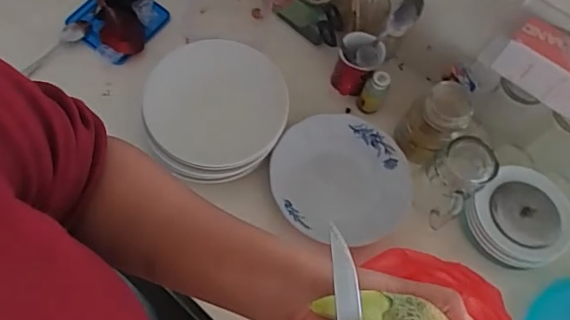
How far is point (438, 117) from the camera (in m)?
0.69
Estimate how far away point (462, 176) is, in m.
0.66
